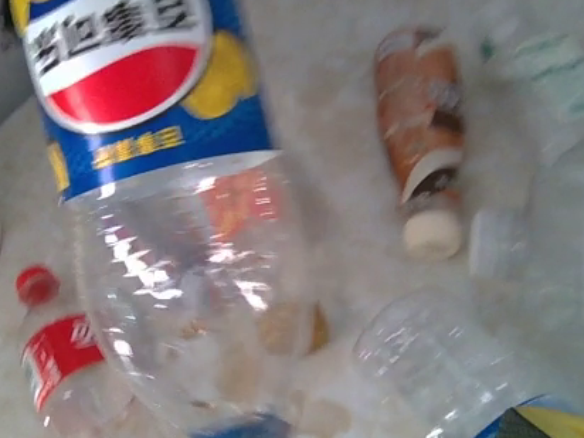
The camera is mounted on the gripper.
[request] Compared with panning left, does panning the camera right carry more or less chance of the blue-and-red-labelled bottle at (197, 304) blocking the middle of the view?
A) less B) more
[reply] A
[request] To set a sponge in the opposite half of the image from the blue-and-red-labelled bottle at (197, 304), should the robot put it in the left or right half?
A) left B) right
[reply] B
